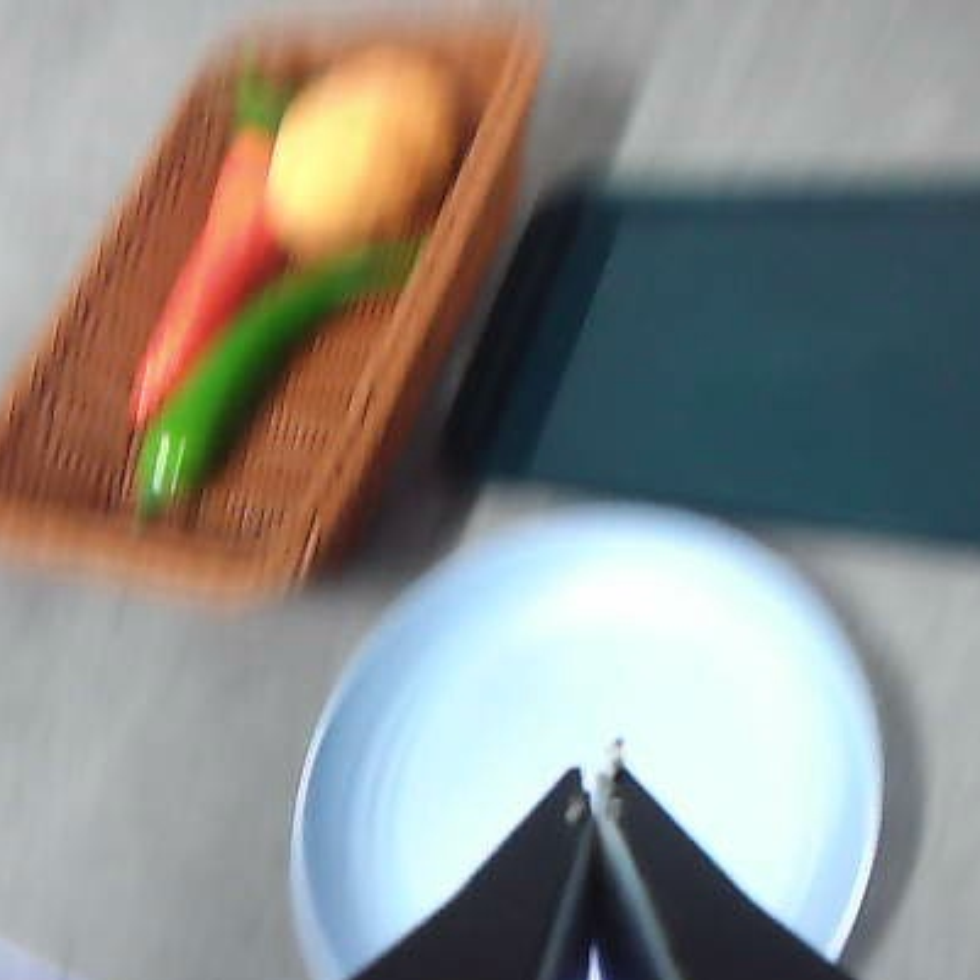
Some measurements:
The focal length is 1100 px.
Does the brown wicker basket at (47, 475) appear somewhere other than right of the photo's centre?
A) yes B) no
A) yes
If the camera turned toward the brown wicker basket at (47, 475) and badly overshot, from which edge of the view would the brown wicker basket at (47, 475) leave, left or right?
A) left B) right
B) right
